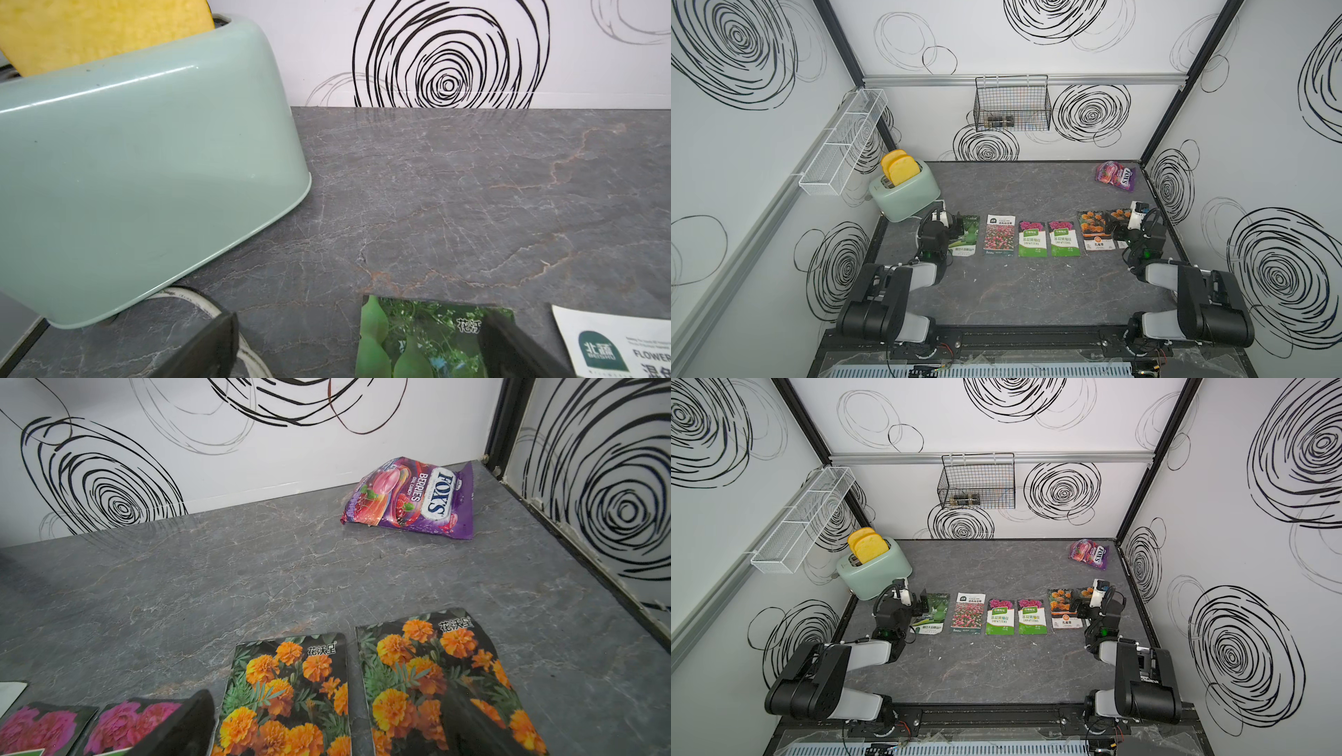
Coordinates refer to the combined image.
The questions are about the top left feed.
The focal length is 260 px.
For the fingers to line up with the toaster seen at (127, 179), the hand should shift 6 inches to the left.
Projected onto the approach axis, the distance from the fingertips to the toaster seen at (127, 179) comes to 3 inches.
